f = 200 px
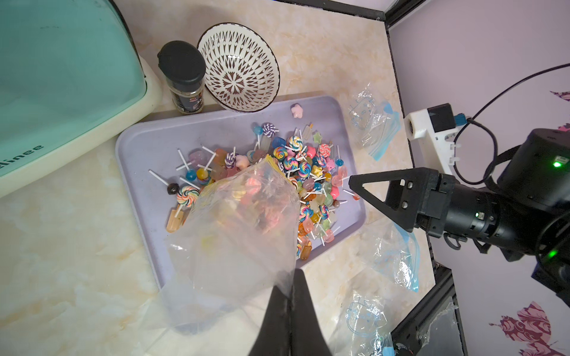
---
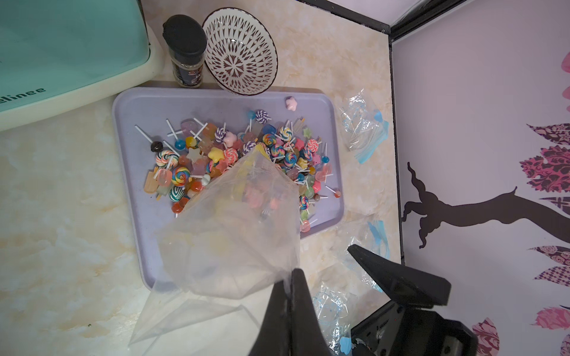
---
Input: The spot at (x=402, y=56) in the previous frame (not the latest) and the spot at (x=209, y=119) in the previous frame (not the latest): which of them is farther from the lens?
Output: The spot at (x=402, y=56) in the previous frame (not the latest) is the more distant one.
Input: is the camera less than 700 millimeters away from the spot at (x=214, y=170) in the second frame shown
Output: yep
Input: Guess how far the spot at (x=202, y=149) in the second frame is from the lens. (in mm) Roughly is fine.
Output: That's 311 millimeters.
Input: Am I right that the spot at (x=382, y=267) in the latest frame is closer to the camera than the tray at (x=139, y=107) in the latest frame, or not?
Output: yep
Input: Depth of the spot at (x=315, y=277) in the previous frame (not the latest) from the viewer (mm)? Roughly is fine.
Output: Roughly 373 millimeters from the viewpoint.
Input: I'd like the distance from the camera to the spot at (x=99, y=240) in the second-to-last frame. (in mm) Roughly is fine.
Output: Roughly 233 millimeters.
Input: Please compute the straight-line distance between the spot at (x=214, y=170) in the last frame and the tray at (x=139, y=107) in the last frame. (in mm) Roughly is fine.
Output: The distance is about 126 millimeters.
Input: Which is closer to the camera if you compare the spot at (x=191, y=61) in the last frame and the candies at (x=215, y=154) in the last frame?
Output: The spot at (x=191, y=61) in the last frame is in front.
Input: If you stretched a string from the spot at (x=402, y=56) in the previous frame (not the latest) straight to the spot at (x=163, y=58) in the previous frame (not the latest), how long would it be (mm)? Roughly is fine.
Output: 663 millimeters
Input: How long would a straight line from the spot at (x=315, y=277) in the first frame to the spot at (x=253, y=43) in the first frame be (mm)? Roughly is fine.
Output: Best guess: 386 millimeters.
